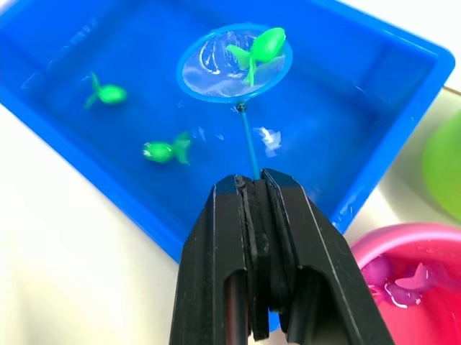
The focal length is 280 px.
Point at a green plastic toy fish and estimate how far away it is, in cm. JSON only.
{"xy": [266, 47], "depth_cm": 18.6}
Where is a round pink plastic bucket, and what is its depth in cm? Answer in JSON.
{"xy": [431, 323], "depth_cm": 18.5}
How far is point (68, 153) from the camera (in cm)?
18.9
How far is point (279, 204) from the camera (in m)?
0.069
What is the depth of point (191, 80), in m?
0.189
